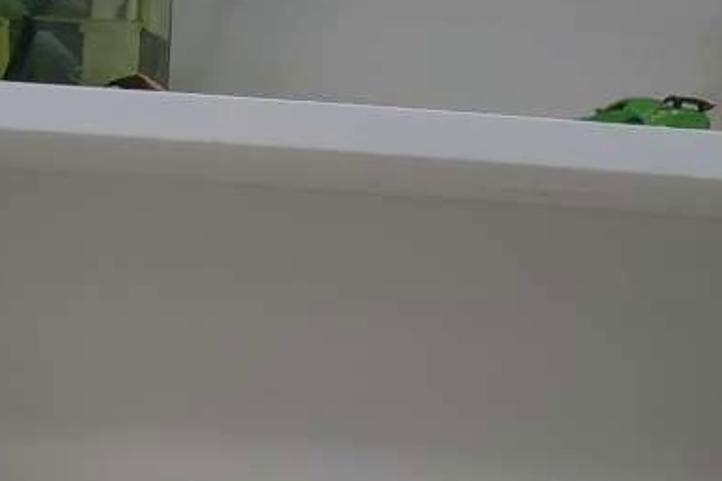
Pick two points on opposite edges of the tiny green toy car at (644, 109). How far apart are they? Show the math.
Actual span: about 4.5 cm
Edges: (606, 106), (708, 114)
Apparent span = sqrt((708 - 606)^2 + (114 - 106)^2) = 102 px
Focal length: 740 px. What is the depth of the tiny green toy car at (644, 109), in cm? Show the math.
Distance = focal length * actual span / apparent span = 740 * 4.5 / 102 = 32.6 cm
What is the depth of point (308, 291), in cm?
52.5
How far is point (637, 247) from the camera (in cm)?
51.3
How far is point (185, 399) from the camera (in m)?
0.54
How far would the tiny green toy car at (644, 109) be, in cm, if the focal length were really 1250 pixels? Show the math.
Distance = focal length * actual span / apparent span = 1250 * 4.5 / 102 = 55.1 cm
